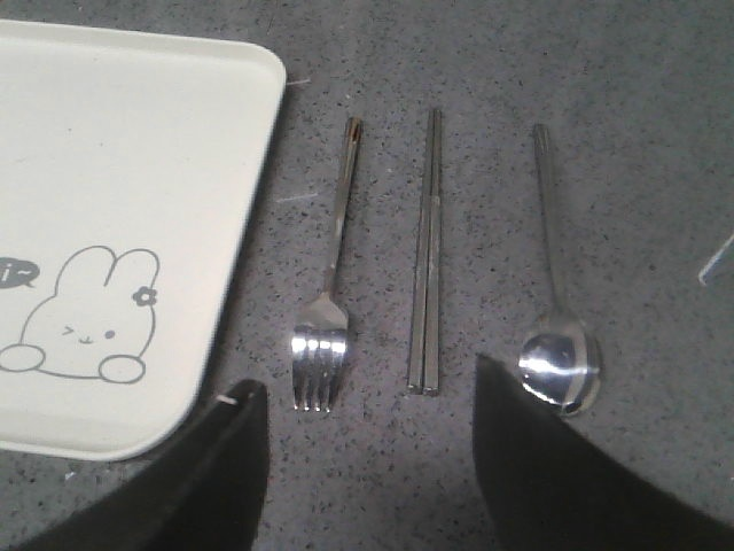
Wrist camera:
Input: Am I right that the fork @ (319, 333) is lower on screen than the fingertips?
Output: no
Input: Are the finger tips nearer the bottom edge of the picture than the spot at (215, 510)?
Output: no
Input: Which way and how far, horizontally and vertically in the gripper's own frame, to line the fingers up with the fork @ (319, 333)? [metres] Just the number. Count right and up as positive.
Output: (-0.025, -0.054)
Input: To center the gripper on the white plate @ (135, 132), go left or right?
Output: left
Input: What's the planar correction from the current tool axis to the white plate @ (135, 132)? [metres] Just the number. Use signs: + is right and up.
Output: (-0.140, 0.025)
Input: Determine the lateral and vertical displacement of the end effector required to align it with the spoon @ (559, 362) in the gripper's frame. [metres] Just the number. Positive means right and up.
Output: (0.087, -0.065)
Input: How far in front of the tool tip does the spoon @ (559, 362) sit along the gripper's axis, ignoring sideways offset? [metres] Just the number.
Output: 0.133
